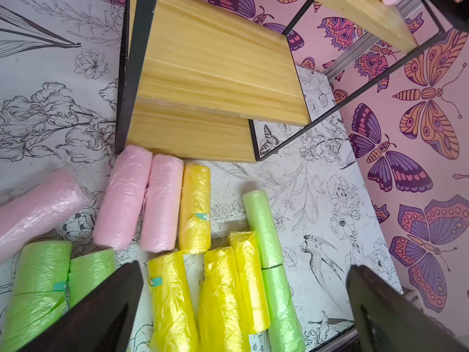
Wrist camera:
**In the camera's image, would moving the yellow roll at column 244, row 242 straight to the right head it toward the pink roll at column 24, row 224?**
no

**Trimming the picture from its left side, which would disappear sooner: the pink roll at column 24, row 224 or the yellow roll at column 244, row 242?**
the pink roll

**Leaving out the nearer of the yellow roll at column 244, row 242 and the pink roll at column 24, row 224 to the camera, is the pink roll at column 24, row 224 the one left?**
no

